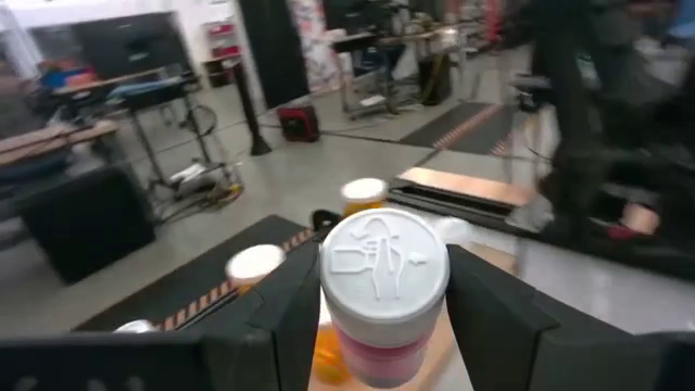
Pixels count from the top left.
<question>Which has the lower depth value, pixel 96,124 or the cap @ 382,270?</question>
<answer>The cap @ 382,270.</answer>
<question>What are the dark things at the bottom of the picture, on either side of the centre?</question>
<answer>The gripper's fingers</answer>
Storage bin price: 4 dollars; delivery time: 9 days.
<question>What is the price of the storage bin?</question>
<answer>4 dollars</answer>
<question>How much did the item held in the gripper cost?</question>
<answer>The photo doesn't show what it cost.</answer>
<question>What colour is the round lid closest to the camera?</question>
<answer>White</answer>
